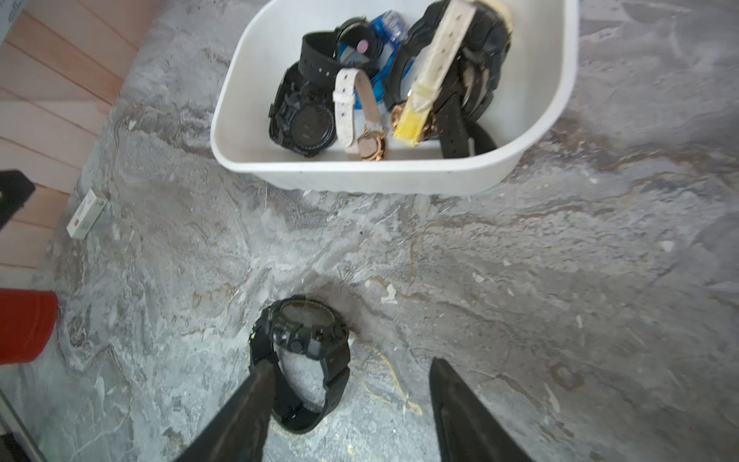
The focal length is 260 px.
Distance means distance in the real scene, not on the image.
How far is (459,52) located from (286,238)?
0.19 metres

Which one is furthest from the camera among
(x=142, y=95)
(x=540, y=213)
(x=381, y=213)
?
(x=142, y=95)

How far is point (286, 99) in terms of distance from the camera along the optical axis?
0.668 feet

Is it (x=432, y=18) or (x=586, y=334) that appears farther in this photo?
(x=432, y=18)

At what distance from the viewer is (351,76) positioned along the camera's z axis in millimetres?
167

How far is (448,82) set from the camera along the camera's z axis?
16.5cm

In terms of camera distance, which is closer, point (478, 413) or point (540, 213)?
point (478, 413)

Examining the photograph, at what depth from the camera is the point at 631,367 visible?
0.14 metres

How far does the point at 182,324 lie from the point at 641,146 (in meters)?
0.40

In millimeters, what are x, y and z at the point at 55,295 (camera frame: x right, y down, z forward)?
(-434, 93, 374)

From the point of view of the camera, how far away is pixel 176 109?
15.11 inches

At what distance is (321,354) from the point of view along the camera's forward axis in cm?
15.8

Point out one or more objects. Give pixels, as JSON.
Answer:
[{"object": "red cup", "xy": [24, 326]}]

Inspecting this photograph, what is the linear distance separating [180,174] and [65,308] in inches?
9.75

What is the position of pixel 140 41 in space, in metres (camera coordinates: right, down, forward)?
(-0.425, -0.347, 0.513)

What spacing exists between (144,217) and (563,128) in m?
0.46

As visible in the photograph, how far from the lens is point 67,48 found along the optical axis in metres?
0.44

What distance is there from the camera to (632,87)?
16.6 cm
